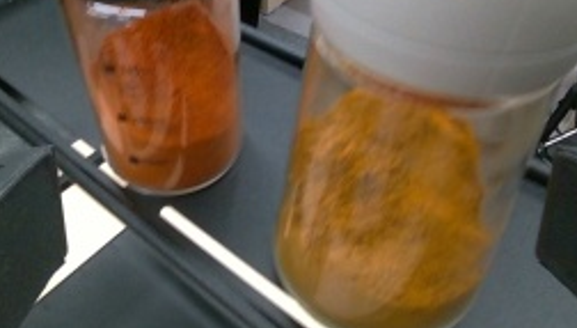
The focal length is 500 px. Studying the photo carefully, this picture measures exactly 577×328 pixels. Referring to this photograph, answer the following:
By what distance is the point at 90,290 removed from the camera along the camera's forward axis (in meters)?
0.472

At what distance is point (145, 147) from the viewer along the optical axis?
0.163m

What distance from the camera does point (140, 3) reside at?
12.9 centimetres

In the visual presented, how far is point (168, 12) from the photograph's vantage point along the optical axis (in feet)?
0.437

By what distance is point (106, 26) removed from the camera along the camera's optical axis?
0.134m

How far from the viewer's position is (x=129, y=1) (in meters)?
0.128

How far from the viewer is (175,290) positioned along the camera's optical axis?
1.573 ft

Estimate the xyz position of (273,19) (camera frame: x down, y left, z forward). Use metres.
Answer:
(-0.569, 0.060, 1.929)

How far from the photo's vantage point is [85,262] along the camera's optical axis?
0.489 metres

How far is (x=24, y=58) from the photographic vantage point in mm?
246
